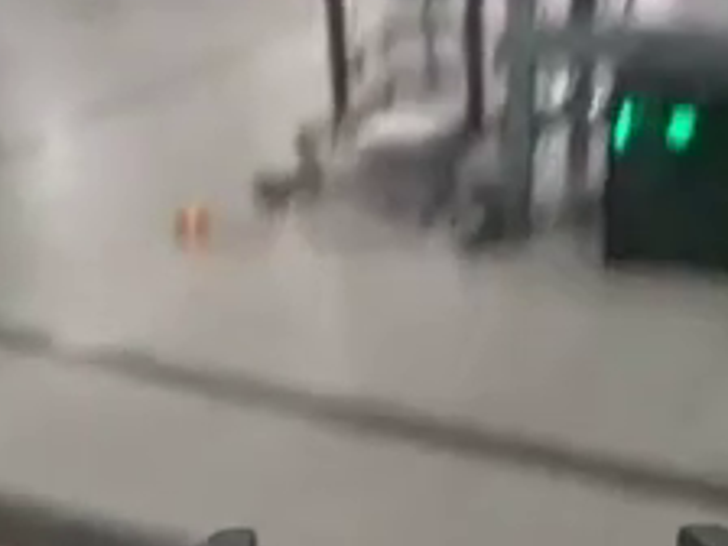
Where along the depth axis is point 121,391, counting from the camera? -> 240.1 centimetres
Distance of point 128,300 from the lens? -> 284.7 centimetres
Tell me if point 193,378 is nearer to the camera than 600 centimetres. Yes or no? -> yes
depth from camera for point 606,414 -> 217.7 centimetres
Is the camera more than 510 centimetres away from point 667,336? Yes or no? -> no
